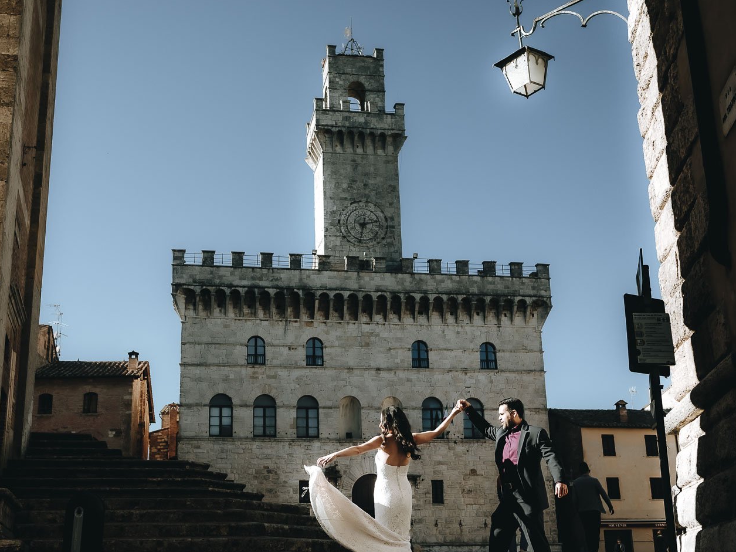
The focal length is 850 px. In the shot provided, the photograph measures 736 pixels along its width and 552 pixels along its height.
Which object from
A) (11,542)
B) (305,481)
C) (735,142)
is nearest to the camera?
(735,142)

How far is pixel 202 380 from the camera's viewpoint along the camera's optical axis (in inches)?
1493

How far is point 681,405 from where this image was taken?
6.60m

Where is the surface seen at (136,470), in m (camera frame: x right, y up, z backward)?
(-4.48, -3.76, -16.30)

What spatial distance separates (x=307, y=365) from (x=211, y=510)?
25.0m

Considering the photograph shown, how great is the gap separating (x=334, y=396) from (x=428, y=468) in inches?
209

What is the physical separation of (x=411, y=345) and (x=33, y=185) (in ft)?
80.4

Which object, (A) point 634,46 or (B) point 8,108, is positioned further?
(B) point 8,108

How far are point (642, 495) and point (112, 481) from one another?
33078mm

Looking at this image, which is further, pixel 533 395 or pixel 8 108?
pixel 533 395

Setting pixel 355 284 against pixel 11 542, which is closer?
pixel 11 542

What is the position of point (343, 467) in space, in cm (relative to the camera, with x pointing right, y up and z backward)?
(-110, -845, -3767)

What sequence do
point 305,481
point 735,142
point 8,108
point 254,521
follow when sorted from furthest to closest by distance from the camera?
point 305,481, point 254,521, point 8,108, point 735,142

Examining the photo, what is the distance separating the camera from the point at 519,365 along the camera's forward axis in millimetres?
41286

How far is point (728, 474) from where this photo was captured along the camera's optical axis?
5341 millimetres

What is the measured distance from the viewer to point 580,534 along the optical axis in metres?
40.2

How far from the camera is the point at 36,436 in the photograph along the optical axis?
1966 cm

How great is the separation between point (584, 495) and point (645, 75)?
27.1 feet

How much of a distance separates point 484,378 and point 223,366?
12.3m

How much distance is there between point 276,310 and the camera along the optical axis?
131 feet

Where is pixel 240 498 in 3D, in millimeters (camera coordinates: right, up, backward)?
(-2568, -4474, -17020)

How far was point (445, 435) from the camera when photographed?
3946cm

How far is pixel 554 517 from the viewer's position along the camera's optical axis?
39005 mm
